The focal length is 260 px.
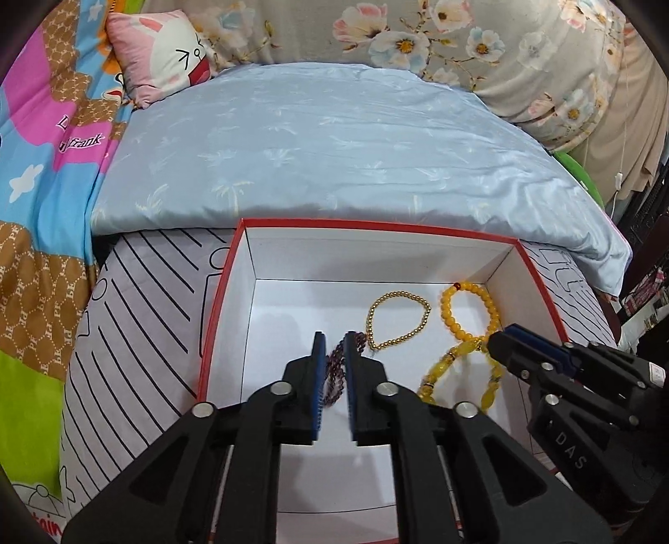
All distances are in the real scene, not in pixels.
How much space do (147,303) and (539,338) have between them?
0.955ft

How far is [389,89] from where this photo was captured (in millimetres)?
611

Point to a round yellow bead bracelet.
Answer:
(473,310)

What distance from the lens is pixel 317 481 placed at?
0.389 ft

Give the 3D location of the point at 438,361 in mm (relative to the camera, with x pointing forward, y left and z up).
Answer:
(177, -80, -68)

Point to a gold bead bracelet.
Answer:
(397, 320)

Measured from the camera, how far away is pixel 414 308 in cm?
20.6

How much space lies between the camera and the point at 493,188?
0.294m

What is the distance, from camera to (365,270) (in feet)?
0.672

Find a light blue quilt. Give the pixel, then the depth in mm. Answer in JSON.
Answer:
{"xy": [335, 147], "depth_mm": 298}

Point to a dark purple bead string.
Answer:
[335, 373]

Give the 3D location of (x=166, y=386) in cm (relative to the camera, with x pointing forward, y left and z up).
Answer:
(14.0, 11.9, -8.1)

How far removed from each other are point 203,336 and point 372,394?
145 mm

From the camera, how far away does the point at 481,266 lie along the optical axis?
0.685ft

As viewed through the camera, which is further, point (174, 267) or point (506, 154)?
point (506, 154)

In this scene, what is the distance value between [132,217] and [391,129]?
1.280 feet

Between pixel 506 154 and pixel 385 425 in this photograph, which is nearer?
pixel 385 425

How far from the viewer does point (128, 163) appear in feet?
0.807

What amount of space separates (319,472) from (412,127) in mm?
494

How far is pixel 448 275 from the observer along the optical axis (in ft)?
0.707

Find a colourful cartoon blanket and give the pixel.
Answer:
(42,168)

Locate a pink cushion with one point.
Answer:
(163, 55)

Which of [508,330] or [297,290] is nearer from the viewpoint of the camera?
[508,330]
